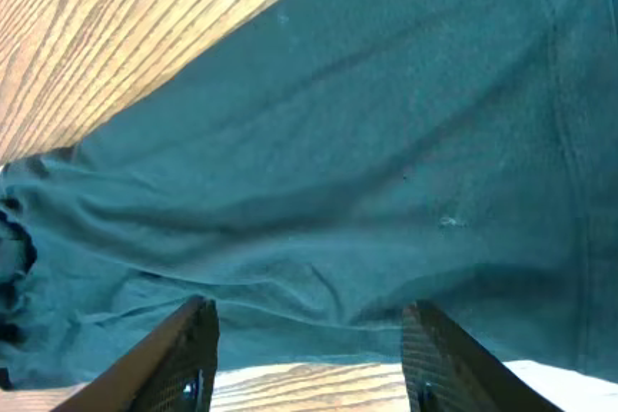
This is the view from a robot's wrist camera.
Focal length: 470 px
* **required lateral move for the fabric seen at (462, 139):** Right.
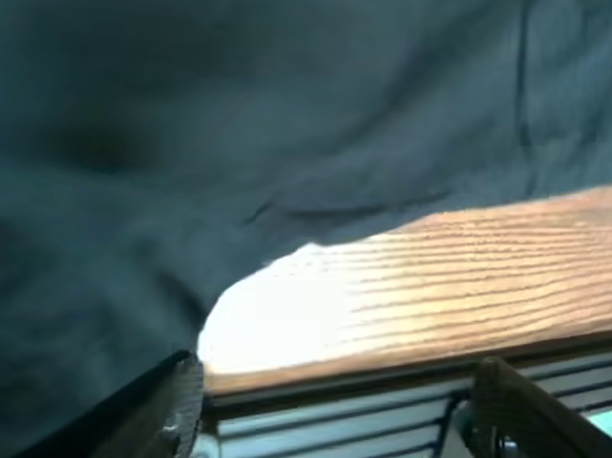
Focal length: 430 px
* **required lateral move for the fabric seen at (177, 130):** Left.
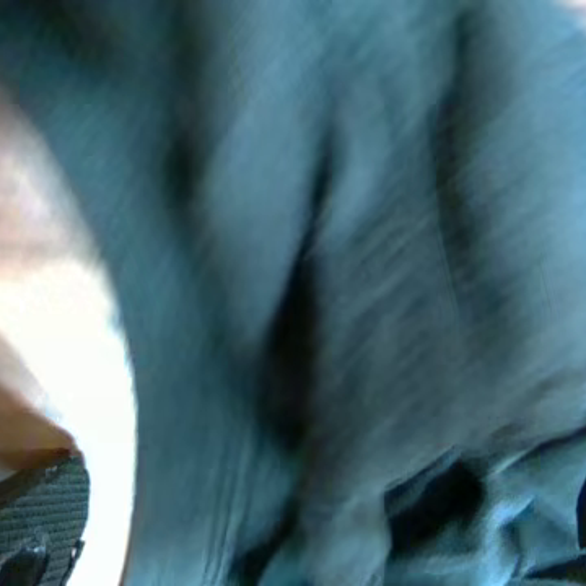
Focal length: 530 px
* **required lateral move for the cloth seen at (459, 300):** Right.
